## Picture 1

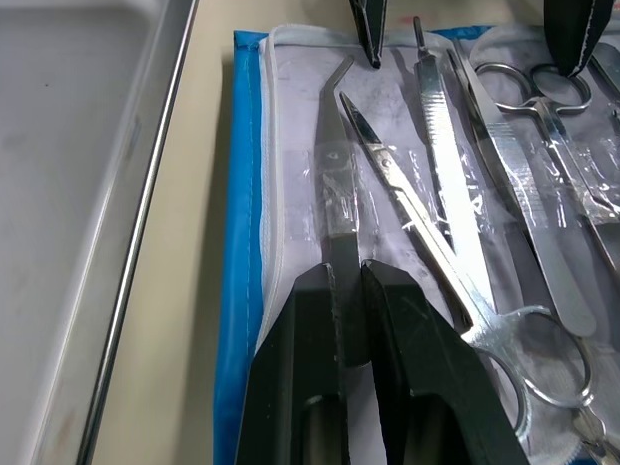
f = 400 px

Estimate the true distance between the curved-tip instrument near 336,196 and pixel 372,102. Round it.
approx 4 cm
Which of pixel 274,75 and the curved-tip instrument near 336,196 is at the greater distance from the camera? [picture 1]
Pixel 274,75 sits farther back.
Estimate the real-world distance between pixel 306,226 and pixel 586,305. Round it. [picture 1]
Somewhere around 8 cm.
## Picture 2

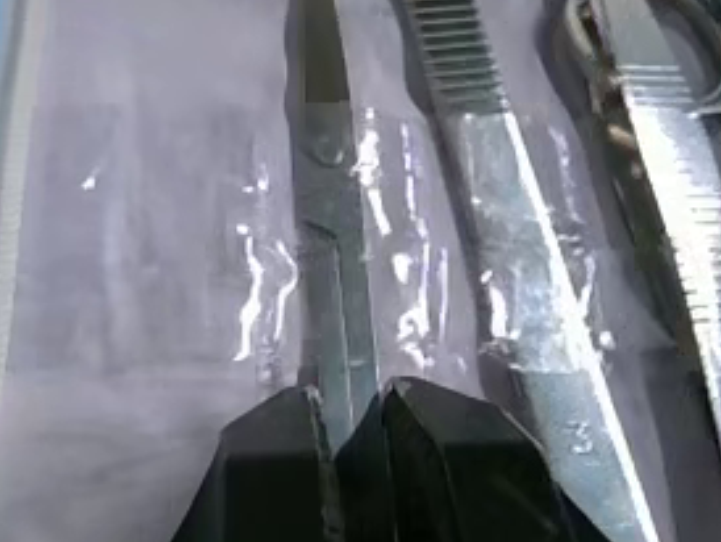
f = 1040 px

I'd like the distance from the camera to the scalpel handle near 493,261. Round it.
12 cm from the camera.
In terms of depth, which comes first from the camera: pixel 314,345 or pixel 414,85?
Pixel 314,345.
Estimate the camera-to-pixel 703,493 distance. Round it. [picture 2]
About 11 cm from the camera.
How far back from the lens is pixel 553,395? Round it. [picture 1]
9 cm from the camera.
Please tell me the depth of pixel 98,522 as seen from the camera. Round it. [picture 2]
Depth: 10 cm.
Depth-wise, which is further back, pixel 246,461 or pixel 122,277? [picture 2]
Looks like pixel 122,277.
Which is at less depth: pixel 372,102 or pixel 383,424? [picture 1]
That's pixel 383,424.
